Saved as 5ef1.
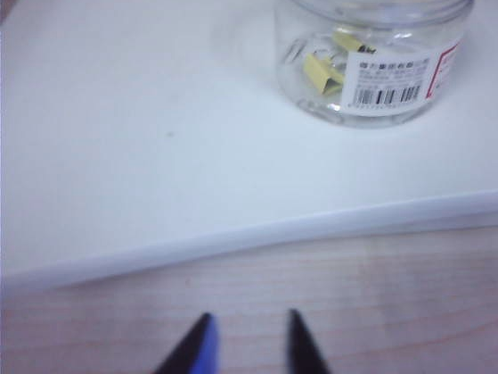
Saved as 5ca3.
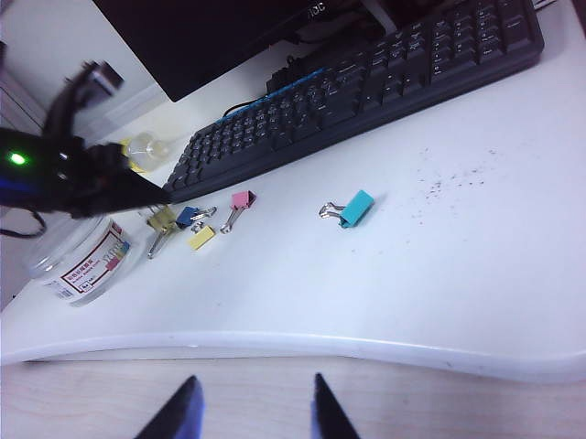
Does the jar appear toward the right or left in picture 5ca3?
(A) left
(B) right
A
